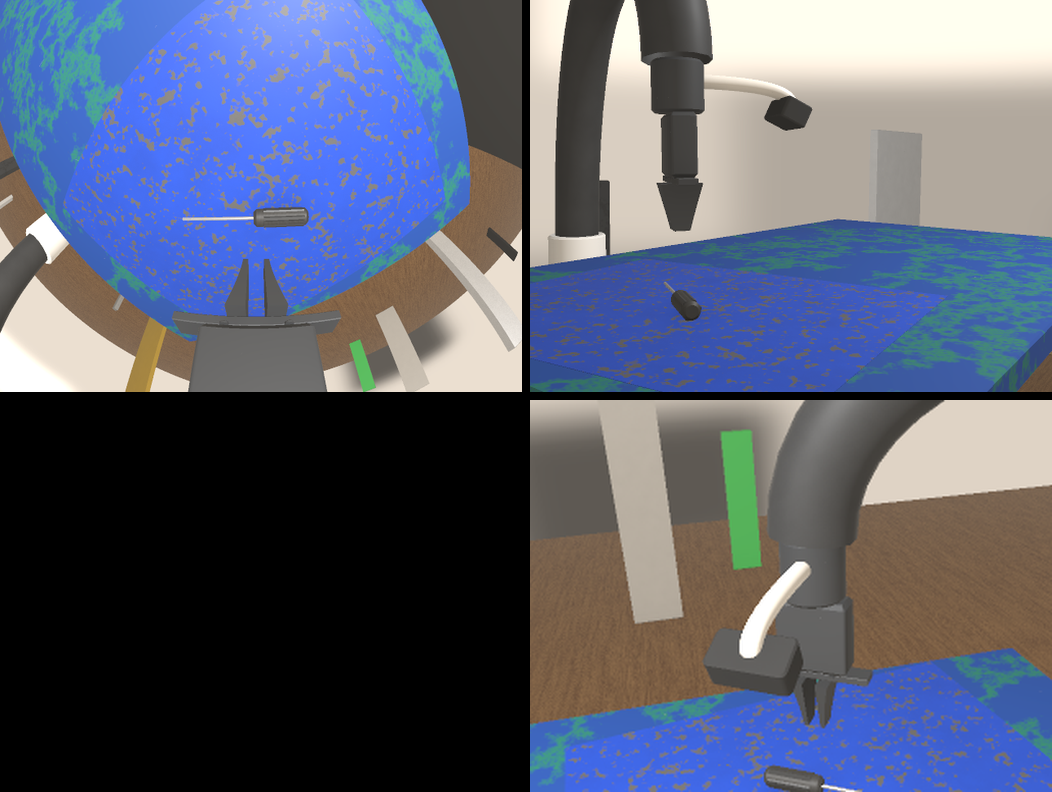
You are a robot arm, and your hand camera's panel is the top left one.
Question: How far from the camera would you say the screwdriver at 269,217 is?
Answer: 7.7 inches

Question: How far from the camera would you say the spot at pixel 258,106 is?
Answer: 6.6 inches

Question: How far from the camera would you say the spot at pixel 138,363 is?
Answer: 43.6 inches

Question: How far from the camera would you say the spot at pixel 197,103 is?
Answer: 6.5 inches

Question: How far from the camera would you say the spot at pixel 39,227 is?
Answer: 8.8 inches

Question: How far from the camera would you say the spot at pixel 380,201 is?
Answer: 8.4 inches

